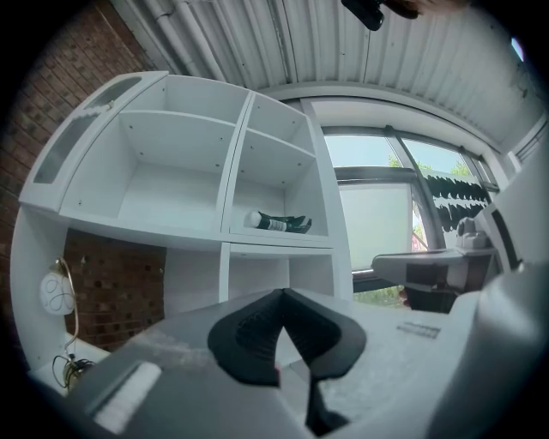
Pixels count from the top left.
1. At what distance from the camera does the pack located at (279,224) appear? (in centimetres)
Around 28.1 cm
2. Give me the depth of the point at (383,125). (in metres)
Around 1.024 m
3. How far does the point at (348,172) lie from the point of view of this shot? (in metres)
Around 0.921 m
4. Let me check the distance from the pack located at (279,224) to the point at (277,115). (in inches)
Around 22.2 in
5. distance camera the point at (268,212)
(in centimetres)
Around 54.7 cm
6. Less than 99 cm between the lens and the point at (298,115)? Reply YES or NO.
YES
